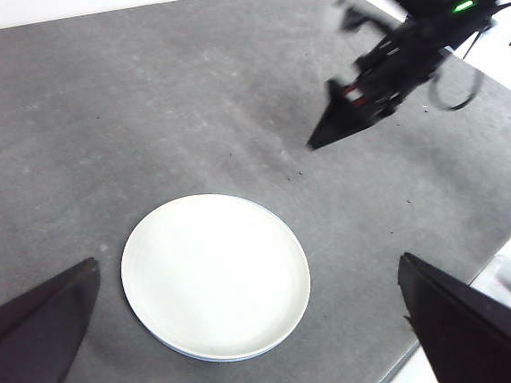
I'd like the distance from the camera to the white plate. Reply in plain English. 18.2 inches.
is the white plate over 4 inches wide Yes
